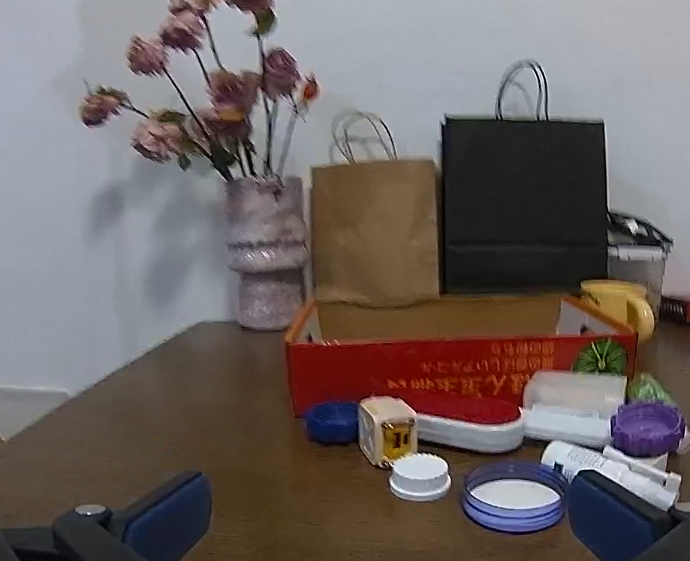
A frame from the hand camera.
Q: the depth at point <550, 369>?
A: 47.9 centimeters
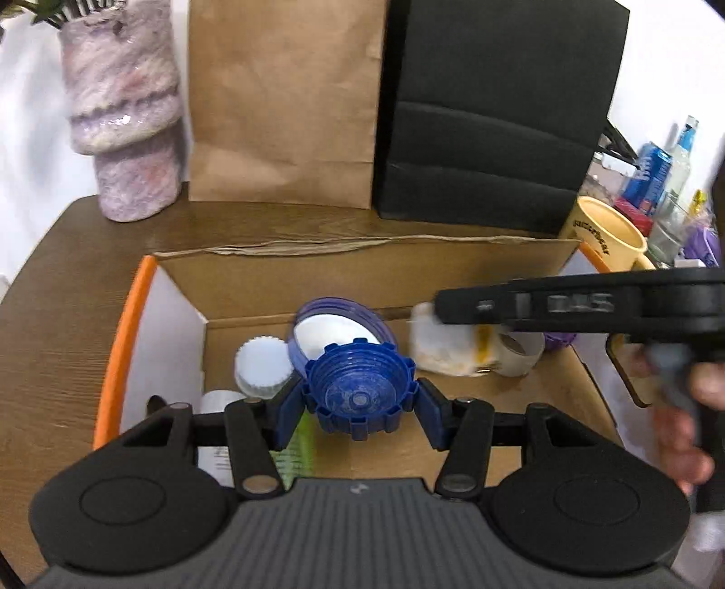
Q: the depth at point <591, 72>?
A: 23.3 centimeters
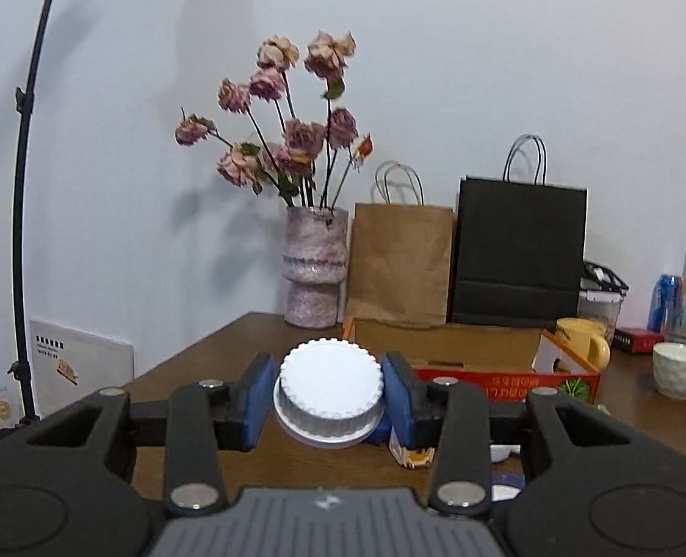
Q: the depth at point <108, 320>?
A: 112.8 centimeters
